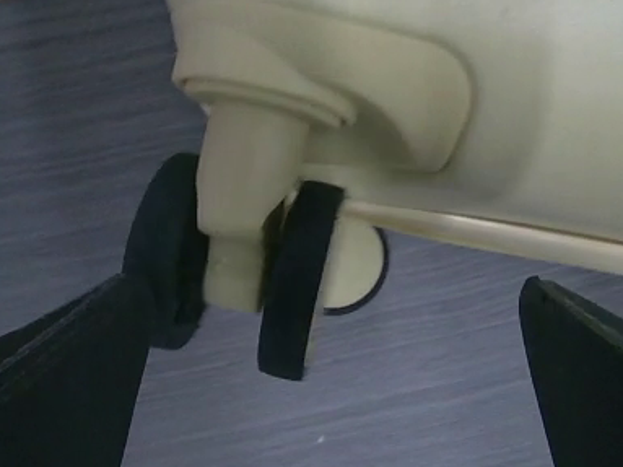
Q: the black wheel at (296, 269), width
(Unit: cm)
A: 1.3 centimetres.
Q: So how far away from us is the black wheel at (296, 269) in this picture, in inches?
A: 5.9 inches.
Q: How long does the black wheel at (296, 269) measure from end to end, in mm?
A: 49 millimetres.
